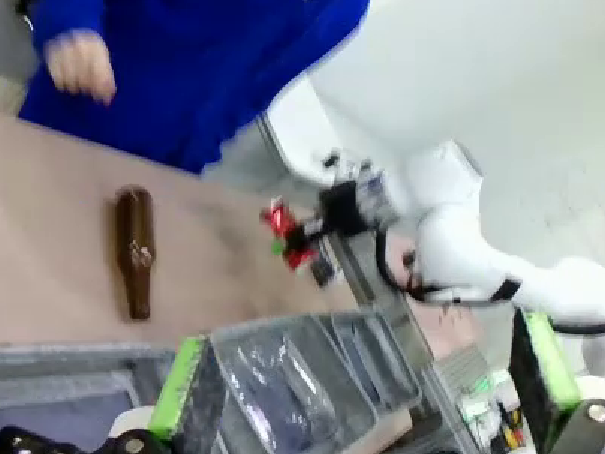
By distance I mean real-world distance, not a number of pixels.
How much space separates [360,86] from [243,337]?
244.3cm

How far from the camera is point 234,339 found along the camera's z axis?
0.723m

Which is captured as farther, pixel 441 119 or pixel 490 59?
pixel 441 119

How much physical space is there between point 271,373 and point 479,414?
148.0 cm

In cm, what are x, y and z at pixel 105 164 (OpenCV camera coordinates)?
(-29.3, -8.9, 76.7)

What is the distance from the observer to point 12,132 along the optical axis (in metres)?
0.625

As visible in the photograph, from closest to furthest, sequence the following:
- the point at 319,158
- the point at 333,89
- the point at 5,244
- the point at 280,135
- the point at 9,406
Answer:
1. the point at 9,406
2. the point at 5,244
3. the point at 280,135
4. the point at 319,158
5. the point at 333,89

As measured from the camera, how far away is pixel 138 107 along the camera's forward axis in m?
0.830

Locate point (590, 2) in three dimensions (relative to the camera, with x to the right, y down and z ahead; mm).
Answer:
(1681, -1308, 2679)

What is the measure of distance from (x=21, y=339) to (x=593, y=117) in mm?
3596

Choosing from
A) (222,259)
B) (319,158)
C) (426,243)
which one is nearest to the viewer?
(426,243)

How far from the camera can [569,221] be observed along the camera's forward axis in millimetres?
3228

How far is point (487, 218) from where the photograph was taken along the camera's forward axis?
354.1 centimetres

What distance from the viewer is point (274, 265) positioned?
3.528 feet

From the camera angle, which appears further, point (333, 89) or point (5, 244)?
point (333, 89)

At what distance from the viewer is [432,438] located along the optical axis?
2056 mm

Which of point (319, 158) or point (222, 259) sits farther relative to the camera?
point (319, 158)

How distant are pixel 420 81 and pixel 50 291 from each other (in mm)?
2859

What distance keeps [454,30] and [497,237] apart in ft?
4.803

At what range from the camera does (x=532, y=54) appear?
3119 mm

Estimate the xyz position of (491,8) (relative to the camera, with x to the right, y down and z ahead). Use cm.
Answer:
(98.1, -113.9, 255.8)

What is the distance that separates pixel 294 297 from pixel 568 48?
302.6cm

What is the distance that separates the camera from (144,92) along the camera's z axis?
2.677 ft
